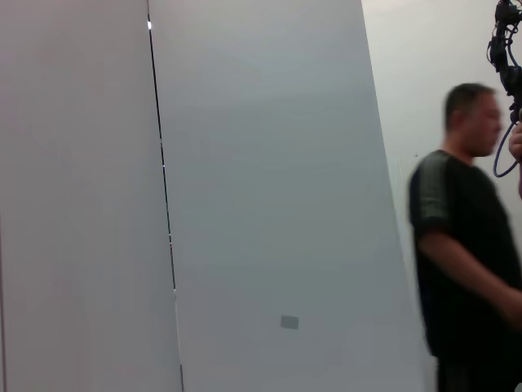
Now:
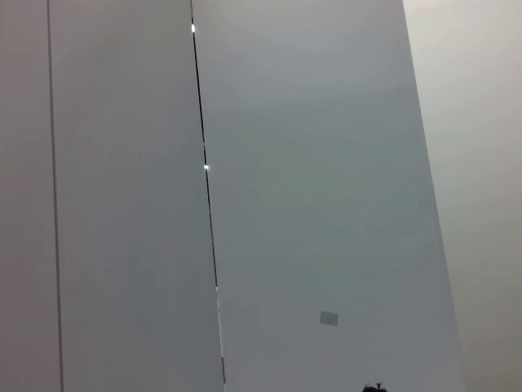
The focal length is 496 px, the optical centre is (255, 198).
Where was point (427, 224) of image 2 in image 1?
[386, 226]
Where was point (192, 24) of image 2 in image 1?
[149, 21]
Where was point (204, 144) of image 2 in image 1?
[161, 141]
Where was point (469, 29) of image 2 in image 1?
[424, 33]
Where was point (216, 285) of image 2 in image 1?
[174, 289]
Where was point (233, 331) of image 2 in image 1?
[192, 338]
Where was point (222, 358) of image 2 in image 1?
[180, 365]
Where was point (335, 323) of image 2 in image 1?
[296, 327]
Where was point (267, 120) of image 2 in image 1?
[227, 121]
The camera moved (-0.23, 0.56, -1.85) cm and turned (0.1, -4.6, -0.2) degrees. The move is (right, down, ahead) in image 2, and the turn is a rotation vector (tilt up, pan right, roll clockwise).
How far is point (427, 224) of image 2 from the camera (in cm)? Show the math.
Match in image 1: (386, 226)
Lens distortion: small
With the camera's turn undone = (386, 226) rotated by (-0.1, 4.6, 0.2) degrees = (430, 228)
Shift in y = 228 - 224 = 4 px, too small to triangulate
Estimated depth ≈ 84.5 cm
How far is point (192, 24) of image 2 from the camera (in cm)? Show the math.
Match in image 1: (149, 21)
Lens distortion: small
With the camera's turn undone = (149, 21) rotated by (-0.1, 4.6, 0.2) degrees = (191, 24)
Shift in x = 191 - 192 = -1 px, too small to triangulate
Estimated depth ≈ 101.2 cm
